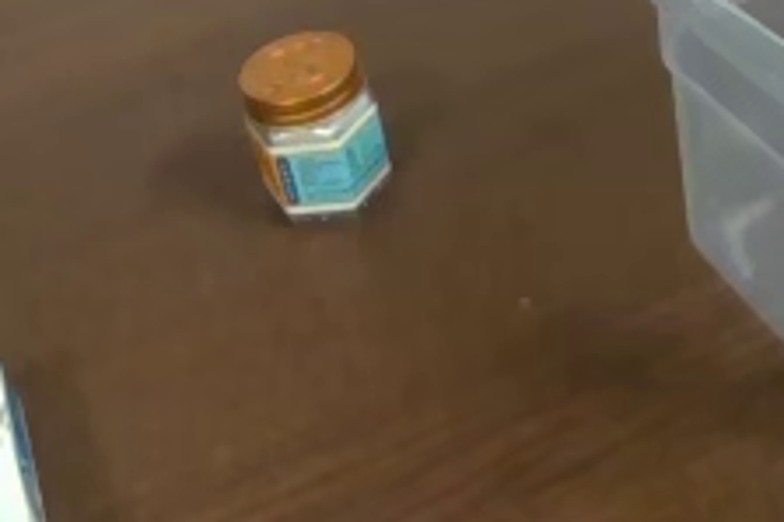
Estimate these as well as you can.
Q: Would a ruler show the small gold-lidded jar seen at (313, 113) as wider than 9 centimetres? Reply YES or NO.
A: NO
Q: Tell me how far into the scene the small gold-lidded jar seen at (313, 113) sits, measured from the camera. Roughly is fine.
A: I'd say 36 centimetres.
